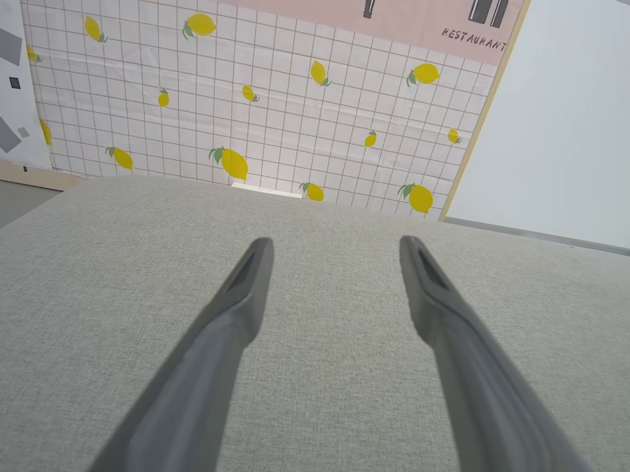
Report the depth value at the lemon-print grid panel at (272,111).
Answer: 87.9 centimetres, roughly.
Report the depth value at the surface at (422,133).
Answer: 89.7 centimetres, roughly.
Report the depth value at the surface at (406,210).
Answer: 100.3 centimetres, roughly.
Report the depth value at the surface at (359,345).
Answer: 26.2 centimetres, roughly.
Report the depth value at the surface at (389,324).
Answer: 28.4 centimetres, roughly.
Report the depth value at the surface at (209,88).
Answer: 85.3 centimetres, roughly.
